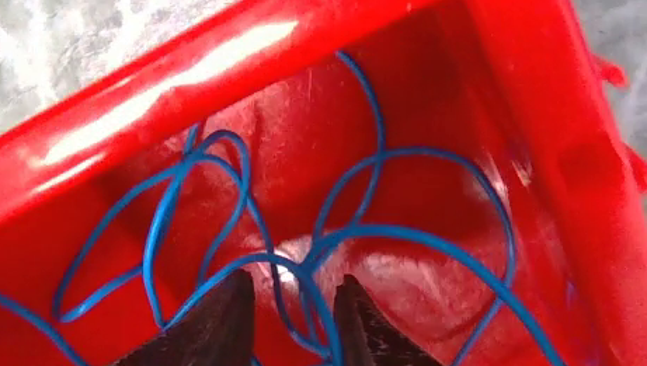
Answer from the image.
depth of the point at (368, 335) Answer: The depth is 9.9 cm.
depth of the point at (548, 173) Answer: The depth is 7.3 cm.
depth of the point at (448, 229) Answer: The depth is 15.8 cm.
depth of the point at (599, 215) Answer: The depth is 7.4 cm.
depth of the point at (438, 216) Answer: The depth is 15.7 cm.
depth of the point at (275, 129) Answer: The depth is 15.1 cm.
